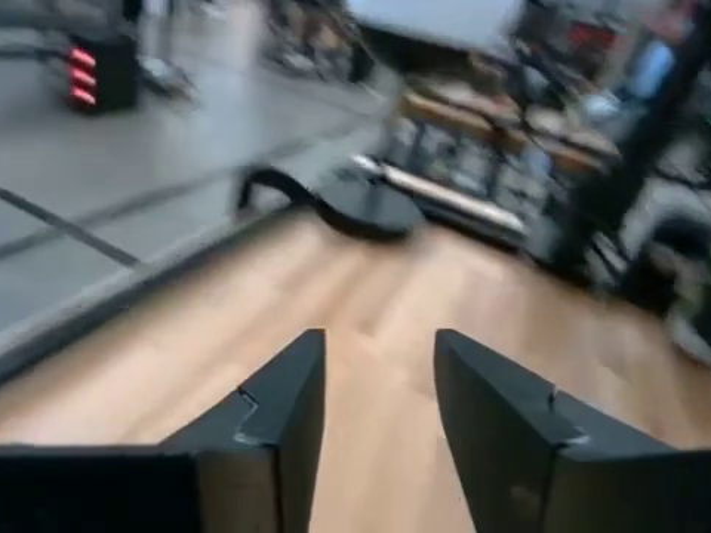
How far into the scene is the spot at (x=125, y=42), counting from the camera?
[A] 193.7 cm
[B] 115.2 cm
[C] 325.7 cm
C
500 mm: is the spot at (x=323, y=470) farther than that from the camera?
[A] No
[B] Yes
A
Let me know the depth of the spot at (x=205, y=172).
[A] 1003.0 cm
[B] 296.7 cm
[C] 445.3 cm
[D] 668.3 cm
B
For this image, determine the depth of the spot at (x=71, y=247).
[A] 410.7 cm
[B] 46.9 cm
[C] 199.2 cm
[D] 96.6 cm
C
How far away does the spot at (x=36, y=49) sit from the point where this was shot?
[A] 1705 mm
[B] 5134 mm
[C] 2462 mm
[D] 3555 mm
D
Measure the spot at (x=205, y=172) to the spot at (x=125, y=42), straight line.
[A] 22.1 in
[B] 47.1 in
B
